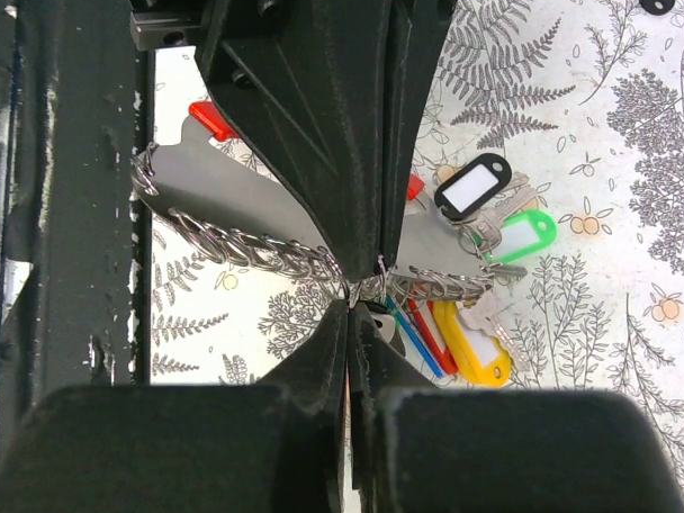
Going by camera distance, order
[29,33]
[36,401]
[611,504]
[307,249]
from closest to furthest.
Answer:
[611,504] → [307,249] → [36,401] → [29,33]

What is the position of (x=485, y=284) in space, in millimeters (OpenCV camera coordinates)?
(58, 11, 177)

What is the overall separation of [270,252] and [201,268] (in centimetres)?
7.6

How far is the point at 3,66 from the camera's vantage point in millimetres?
223

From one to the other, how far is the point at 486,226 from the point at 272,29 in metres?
0.151

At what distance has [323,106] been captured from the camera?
111 millimetres

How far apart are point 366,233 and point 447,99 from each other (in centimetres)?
14.7

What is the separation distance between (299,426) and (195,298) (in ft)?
0.603

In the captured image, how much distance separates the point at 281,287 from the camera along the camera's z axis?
0.714 feet

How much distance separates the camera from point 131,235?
21.7 cm

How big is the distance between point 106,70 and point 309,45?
0.172 metres

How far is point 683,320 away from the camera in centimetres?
22.8

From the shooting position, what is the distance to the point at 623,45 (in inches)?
9.94

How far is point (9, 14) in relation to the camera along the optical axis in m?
0.228

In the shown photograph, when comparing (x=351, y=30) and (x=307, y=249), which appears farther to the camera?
(x=307, y=249)

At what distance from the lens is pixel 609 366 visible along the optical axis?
0.221 meters

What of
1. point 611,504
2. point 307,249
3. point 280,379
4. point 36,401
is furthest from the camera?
point 36,401

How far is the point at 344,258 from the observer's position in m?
0.138

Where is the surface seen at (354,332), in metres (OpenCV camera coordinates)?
(0.003, 0.019, 0.112)

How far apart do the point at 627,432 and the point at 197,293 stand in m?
0.205

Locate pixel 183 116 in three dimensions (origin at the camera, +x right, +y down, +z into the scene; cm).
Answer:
(-8.1, -7.2, 22.8)

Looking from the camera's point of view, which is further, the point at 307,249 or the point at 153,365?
the point at 153,365

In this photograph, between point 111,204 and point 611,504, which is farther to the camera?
point 111,204
